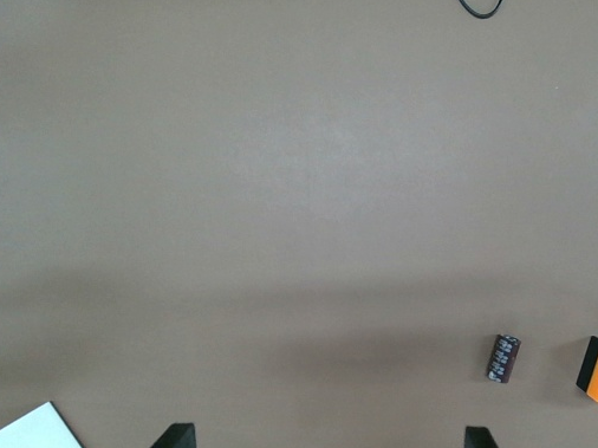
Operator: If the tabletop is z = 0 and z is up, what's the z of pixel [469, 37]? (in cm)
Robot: 0.0 cm.
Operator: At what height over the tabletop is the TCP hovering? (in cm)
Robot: 46.6 cm.
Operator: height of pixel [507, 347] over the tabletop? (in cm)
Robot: 2.5 cm.
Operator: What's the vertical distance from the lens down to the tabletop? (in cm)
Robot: 62.0 cm.
